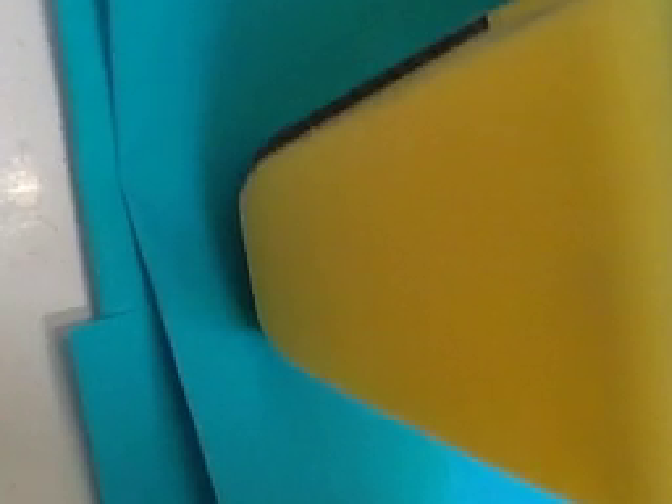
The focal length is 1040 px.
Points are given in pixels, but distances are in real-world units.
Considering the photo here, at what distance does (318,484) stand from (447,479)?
15 millimetres

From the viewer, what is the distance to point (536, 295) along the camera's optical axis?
0.060m

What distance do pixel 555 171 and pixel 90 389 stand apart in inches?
1.52

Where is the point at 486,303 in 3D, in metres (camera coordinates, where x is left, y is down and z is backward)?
(-0.009, 0.003, -0.062)

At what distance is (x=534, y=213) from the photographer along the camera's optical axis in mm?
59

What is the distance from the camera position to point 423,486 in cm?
9.5

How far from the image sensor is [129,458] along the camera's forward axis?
7.9cm

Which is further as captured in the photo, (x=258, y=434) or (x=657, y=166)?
(x=258, y=434)

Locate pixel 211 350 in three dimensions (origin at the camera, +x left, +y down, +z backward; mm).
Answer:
(10, 8, -82)

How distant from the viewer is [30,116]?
2.95 inches

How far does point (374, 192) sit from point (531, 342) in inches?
0.57

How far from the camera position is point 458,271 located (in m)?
0.063

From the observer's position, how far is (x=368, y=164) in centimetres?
6.7

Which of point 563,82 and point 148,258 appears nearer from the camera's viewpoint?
point 563,82

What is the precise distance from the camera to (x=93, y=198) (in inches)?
3.04

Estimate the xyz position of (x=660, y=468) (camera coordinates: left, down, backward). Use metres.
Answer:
(-0.018, 0.012, -0.056)

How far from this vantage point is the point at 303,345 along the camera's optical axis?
7.4 centimetres

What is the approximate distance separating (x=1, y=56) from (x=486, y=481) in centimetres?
5.8
